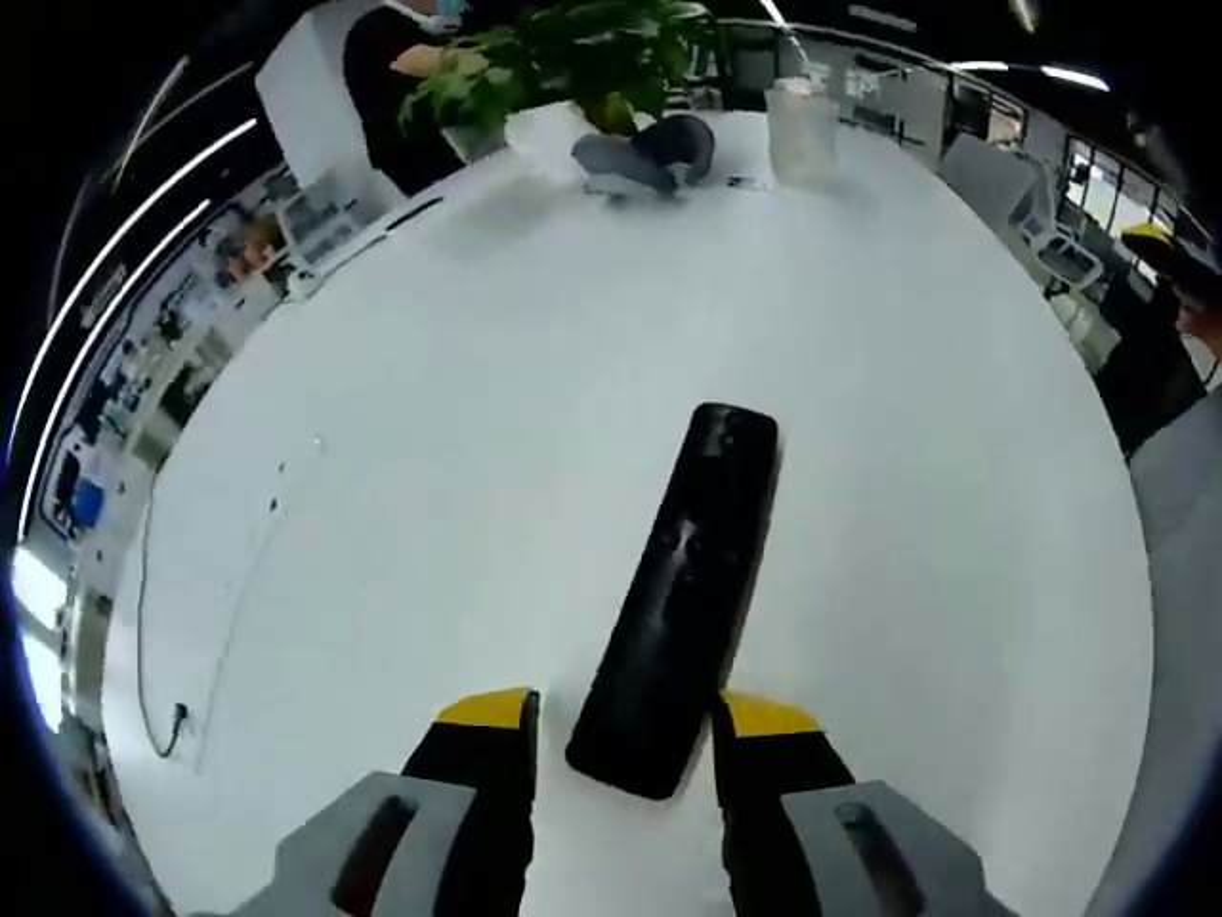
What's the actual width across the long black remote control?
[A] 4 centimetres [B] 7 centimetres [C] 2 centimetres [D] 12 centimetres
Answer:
A
